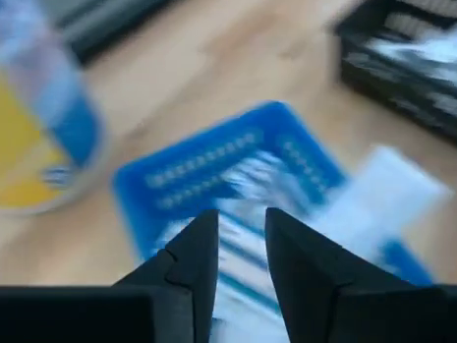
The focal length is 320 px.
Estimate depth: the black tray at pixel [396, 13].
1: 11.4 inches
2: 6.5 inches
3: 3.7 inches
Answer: 1
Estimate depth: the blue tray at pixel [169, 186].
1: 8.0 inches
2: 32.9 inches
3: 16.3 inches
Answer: 1
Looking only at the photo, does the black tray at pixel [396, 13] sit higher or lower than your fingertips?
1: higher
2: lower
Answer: 1
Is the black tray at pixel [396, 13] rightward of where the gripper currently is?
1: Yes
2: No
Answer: 1
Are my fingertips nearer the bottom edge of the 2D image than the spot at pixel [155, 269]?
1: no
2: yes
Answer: 1
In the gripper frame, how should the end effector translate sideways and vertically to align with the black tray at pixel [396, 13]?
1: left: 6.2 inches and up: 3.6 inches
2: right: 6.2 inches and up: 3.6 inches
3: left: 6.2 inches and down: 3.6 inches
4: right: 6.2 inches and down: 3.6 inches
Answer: 2
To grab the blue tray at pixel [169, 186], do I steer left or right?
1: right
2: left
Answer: 2
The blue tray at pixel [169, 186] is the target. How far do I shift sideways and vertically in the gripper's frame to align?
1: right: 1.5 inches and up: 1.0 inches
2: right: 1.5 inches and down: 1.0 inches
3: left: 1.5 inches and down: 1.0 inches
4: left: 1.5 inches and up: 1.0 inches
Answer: 3
